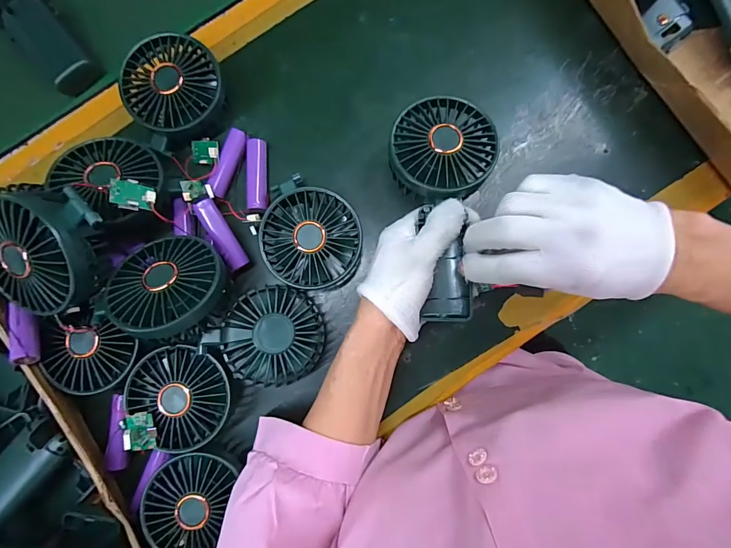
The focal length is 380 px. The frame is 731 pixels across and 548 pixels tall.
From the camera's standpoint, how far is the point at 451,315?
311 millimetres

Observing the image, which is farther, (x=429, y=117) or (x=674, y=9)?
(x=674, y=9)

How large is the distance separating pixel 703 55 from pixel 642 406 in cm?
35.8

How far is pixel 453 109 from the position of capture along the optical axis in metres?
0.32

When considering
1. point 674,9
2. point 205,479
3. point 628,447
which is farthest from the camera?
point 674,9

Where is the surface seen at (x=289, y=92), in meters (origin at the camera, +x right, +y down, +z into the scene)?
(-0.076, -0.182, 0.376)

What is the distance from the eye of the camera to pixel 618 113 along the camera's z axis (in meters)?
0.37

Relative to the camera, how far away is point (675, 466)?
0.681 feet

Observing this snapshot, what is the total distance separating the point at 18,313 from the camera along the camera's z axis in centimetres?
29.6

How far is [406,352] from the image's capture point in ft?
1.18

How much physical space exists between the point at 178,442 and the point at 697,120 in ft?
1.74

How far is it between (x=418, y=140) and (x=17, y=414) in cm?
40.1

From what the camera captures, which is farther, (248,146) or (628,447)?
(248,146)

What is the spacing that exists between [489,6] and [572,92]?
4.70 inches

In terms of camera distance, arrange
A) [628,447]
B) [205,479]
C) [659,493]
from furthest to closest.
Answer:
[205,479] > [628,447] > [659,493]

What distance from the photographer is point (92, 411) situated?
36.2 centimetres

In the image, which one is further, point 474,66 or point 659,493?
point 474,66

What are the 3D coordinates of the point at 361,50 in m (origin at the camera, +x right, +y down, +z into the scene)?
(-0.004, -0.223, 0.377)

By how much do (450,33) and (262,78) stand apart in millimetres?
192

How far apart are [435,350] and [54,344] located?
333 mm

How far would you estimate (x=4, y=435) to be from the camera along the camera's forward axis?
1.020 feet

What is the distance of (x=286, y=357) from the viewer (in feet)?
1.01

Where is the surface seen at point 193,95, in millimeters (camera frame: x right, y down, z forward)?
(-154, -160, 336)
